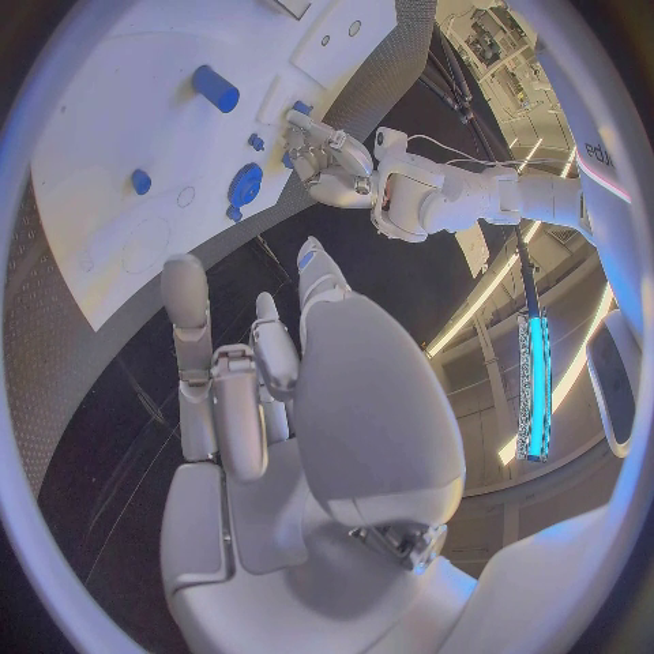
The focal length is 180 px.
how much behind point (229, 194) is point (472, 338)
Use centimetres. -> 204.5
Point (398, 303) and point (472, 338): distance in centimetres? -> 217.2
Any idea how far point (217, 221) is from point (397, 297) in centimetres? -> 108.0
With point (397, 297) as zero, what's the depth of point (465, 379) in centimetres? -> 105.7
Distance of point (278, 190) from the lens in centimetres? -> 36.2
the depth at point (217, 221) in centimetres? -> 25.0
